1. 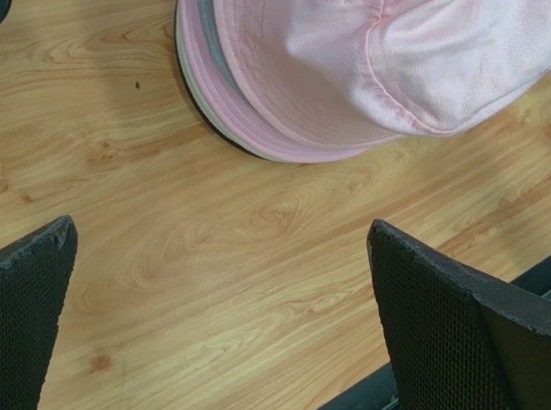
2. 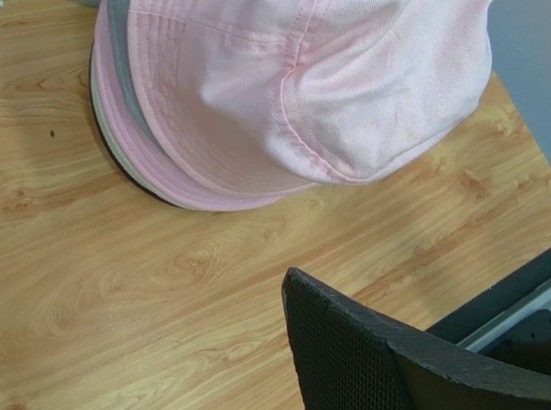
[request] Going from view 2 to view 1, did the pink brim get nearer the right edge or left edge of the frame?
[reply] right edge
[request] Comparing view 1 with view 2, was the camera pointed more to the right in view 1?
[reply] no
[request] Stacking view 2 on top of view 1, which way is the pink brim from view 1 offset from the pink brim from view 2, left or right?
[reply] right
